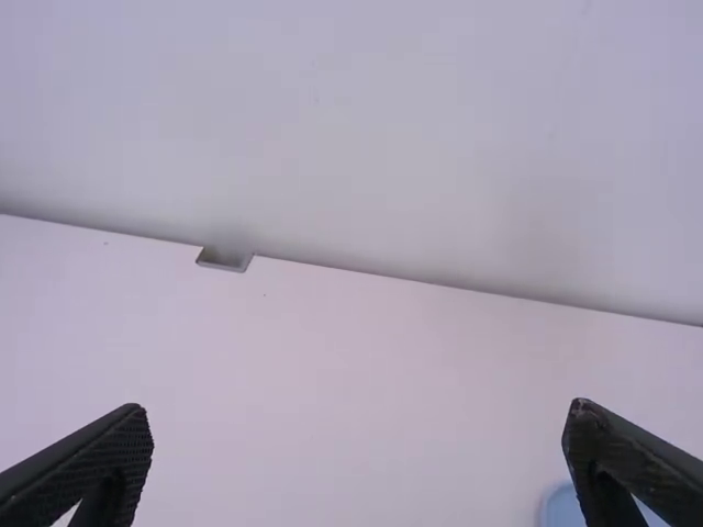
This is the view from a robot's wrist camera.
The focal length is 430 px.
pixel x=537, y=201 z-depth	424 millimetres
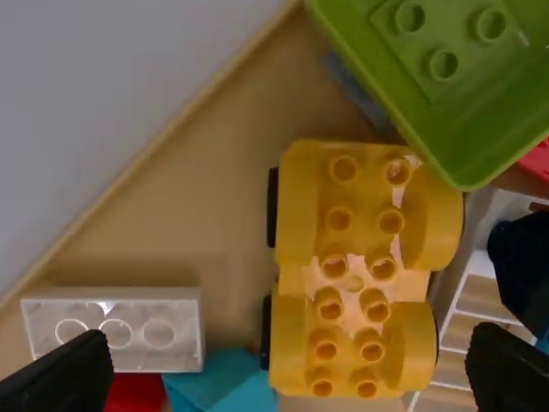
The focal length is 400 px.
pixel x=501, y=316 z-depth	150 millimetres
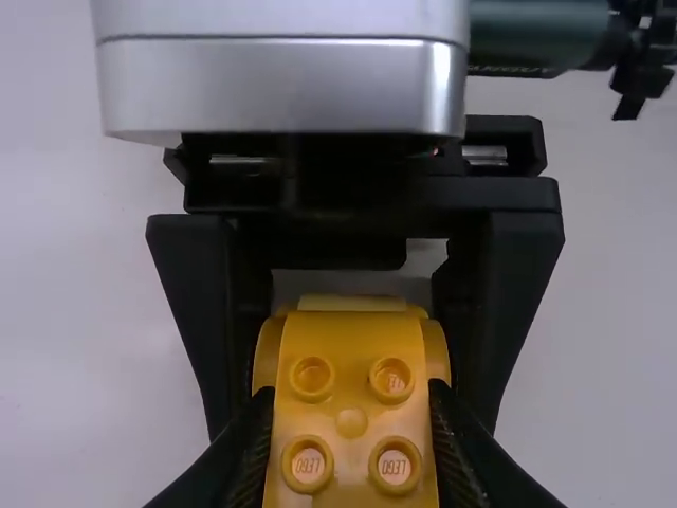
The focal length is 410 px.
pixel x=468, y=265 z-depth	103 millimetres
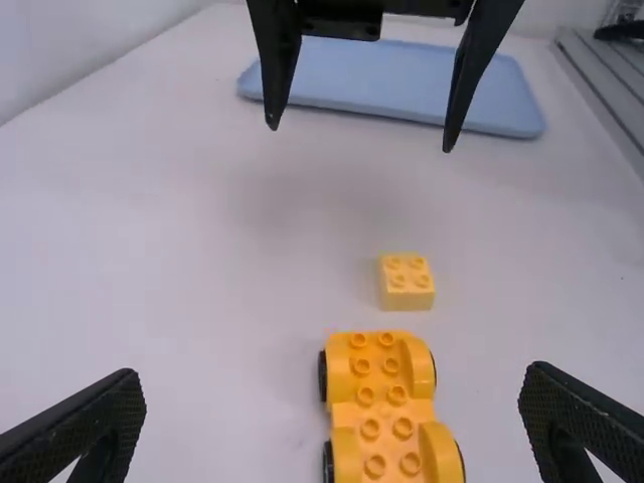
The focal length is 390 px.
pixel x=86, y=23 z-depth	518 millimetres
